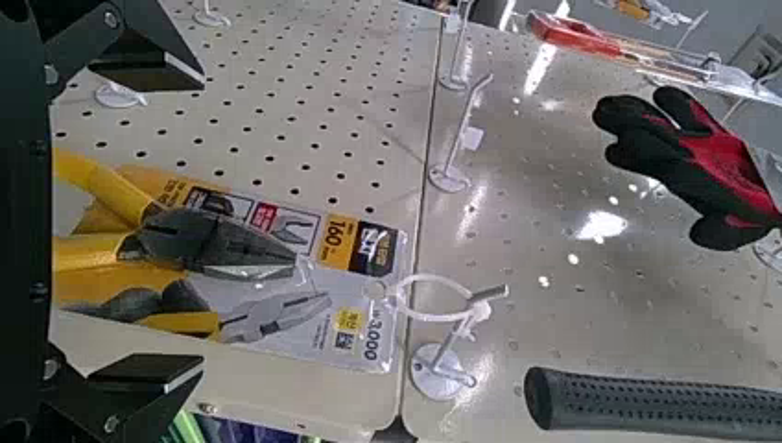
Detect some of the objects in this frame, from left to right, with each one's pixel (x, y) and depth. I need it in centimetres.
1. yellow pliers: [161, 244], 15.4 cm
2. white metal hook: [449, 178], 34.8 cm
3. red handled tool: [554, 30], 38.8 cm
4. black rubber handle: [556, 399], 15.6 cm
5. red black glove: [679, 144], 27.3 cm

